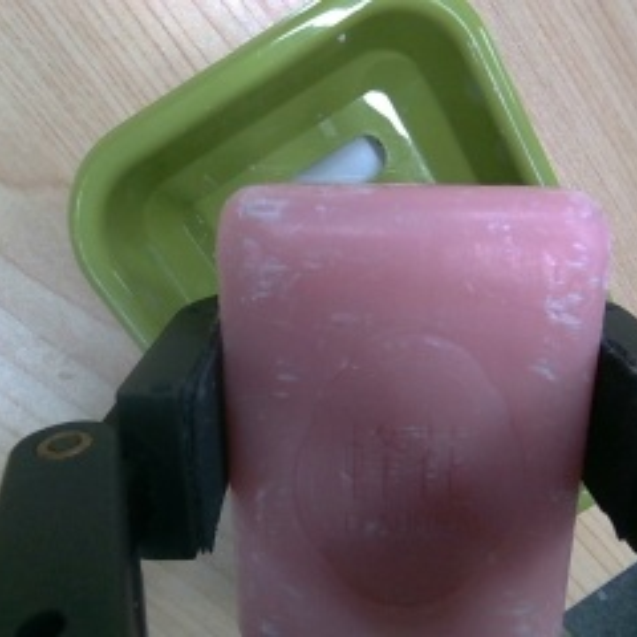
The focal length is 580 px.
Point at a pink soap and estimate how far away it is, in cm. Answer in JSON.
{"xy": [412, 295], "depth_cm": 7.5}
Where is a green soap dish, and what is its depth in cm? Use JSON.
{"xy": [372, 70], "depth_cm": 13.2}
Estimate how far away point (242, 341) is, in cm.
7.8
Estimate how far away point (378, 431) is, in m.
0.079
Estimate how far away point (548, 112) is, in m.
0.148
